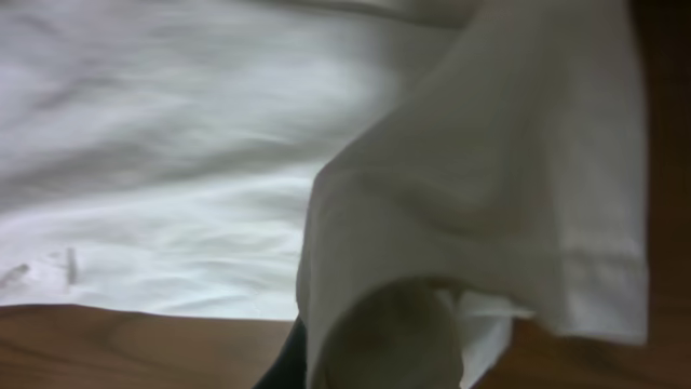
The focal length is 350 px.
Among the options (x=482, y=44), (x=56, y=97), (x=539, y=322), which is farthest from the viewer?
(x=539, y=322)

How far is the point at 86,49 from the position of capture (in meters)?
0.155

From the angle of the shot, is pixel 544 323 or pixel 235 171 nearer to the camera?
pixel 235 171

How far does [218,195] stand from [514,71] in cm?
15.0

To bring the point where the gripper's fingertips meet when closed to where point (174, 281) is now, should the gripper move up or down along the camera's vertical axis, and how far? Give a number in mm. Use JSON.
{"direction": "down", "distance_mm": 21}

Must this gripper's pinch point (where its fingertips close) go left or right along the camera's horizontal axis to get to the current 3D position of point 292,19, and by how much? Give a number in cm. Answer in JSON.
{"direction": "left", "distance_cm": 2.0}

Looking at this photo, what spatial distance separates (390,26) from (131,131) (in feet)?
0.433

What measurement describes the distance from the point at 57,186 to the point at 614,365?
348mm

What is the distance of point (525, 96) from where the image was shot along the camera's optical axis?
5.72 inches

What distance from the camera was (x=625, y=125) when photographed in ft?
0.492

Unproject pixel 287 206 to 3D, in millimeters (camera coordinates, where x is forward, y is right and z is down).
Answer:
(184, -29, 7)

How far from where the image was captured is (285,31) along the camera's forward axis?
14.5 cm

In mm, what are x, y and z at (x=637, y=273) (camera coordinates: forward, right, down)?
(185, 158, 43)

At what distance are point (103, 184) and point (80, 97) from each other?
0.046 metres

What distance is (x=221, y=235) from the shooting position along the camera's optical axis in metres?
0.198

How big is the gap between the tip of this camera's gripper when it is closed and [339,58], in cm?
10.6

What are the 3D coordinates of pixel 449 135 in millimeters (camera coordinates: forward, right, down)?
(151, 46, -25)

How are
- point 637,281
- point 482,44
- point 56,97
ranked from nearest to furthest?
point 482,44 → point 56,97 → point 637,281

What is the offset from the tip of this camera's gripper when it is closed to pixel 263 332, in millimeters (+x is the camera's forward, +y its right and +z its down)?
(139, -52, 58)

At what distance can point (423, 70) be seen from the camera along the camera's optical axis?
14.7 centimetres

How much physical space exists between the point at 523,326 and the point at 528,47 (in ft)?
0.531

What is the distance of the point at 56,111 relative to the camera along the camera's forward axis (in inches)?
6.69

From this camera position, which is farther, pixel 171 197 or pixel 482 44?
pixel 171 197

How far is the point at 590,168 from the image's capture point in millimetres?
161

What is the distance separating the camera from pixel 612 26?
0.431 feet

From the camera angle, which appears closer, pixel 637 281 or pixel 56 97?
pixel 56 97

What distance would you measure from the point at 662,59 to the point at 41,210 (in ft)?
1.016
